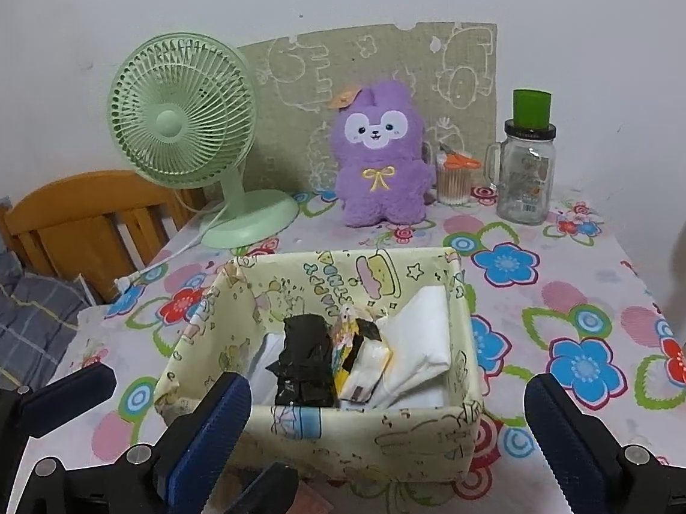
**Question:** Ignoring left and right, is the box @ column 407, row 445 up or down from the purple plush @ column 384, row 177 in the picture?
**Answer:** down

**Question:** The purple plush @ column 384, row 177 is fixed in place. Closer to the camera or farther from it: which way does the box @ column 407, row 445 have to go to reach it?
**Answer:** farther

**Question:** Is the measured width of the purple plush @ column 384, row 177 above 28cm? Answer yes or no.
**Answer:** No

